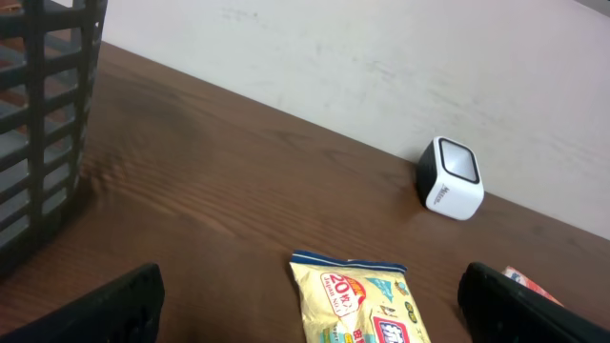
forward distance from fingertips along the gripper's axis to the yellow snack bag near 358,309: 0.11m.
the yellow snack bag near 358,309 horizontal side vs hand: Right.
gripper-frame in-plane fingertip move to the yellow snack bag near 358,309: 0.04m right / 0.14m down.
